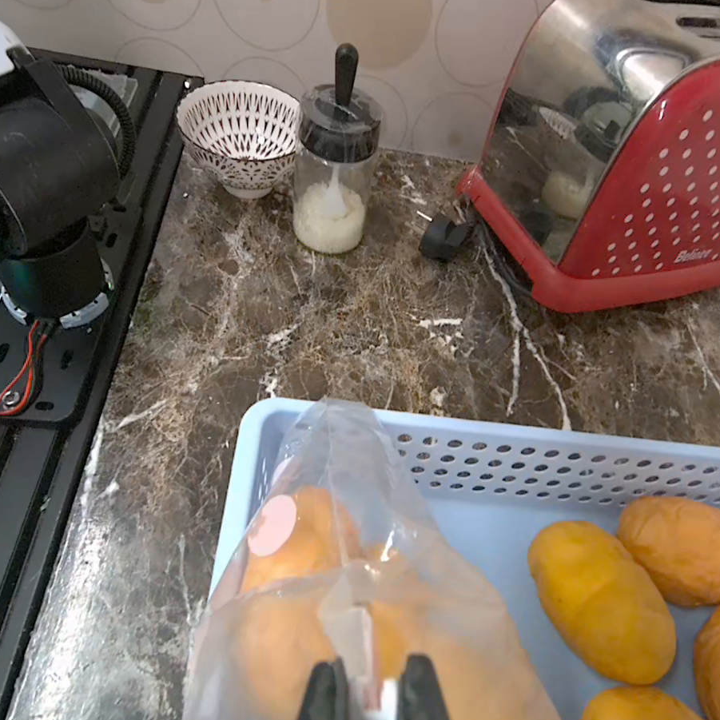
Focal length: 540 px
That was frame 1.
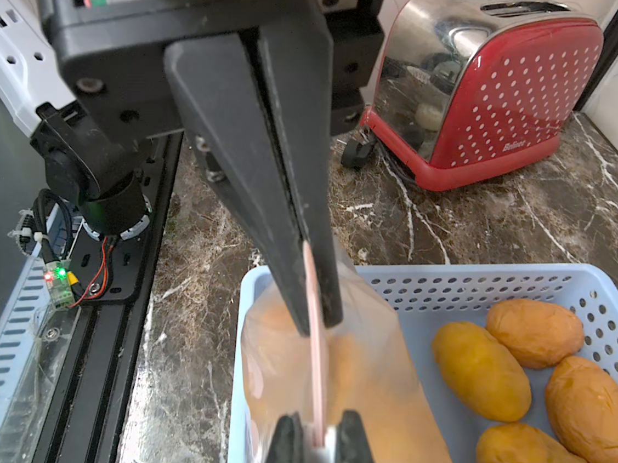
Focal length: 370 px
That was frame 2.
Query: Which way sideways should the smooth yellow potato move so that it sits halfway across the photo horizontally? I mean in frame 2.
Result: left
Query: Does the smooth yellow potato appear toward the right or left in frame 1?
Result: right
